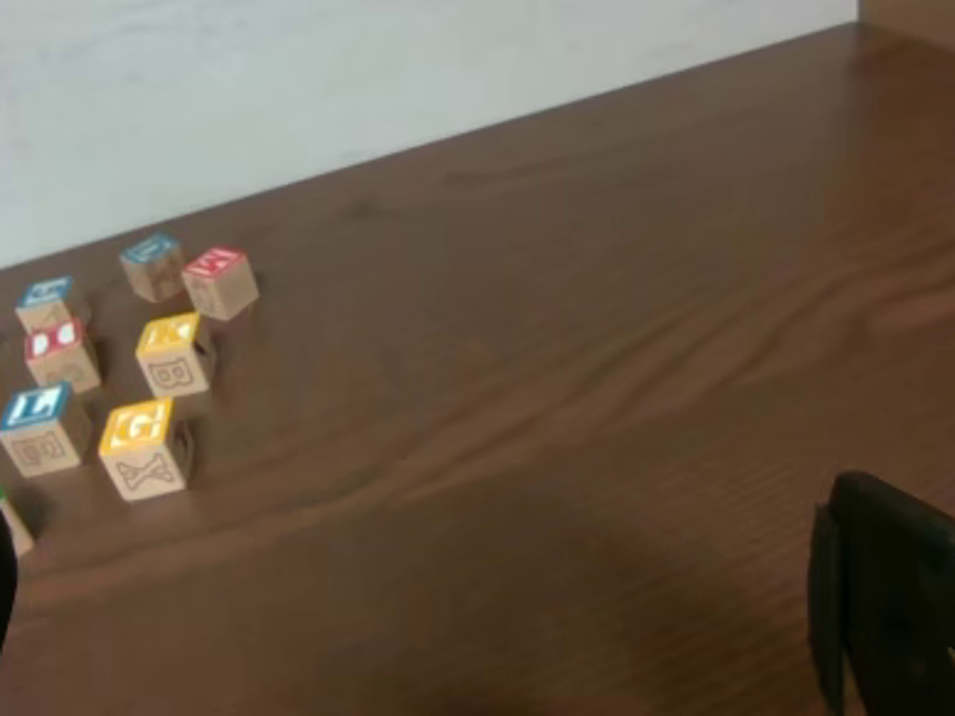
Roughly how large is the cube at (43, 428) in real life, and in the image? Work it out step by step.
True size ~ 4.0 cm
Edges: (34, 389), (54, 470)
Size in the image = sqrt((54 - 34)**2 + (470 - 389)**2) = 83 px
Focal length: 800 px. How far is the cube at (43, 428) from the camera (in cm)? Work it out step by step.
Distance = focal length * true size / size in the image = 800 * 4.0 / 83 = 38.6 cm
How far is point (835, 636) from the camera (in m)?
0.093
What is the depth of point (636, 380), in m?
0.359
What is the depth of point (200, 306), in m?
0.474
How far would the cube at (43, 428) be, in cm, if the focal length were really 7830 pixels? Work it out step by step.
Distance = focal length * true size / size in the image = 7830 * 4.0 / 83 = 377.3 cm
